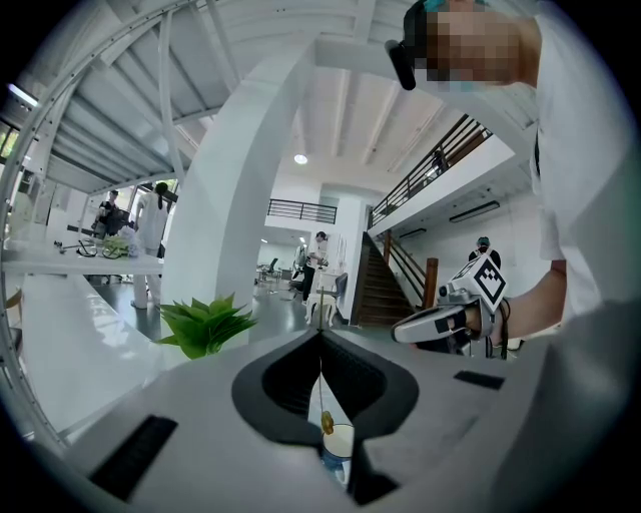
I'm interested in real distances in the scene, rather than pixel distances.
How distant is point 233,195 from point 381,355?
44.0 centimetres

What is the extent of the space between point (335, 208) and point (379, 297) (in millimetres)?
4226

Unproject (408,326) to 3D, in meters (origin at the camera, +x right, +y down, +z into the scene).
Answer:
(0.123, 0.098, 0.184)

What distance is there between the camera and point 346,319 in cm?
235.1

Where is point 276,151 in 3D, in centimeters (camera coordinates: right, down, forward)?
(-18.0, -43.7, 54.8)

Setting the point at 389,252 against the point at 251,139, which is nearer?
the point at 251,139

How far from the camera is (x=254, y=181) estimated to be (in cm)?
44.4

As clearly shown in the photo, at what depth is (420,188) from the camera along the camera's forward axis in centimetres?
320.9

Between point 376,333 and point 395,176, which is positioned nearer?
point 376,333

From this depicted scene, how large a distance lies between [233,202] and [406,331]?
0.465m

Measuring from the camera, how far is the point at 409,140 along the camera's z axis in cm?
394.3

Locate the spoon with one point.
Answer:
(326, 423)

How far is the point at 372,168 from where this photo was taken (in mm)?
5765

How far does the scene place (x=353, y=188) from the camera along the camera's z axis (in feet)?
19.640

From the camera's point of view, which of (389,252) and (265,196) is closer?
(265,196)

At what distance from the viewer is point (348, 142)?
4.810 metres

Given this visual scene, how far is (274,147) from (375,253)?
436.4 centimetres

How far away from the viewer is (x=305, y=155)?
5691 mm
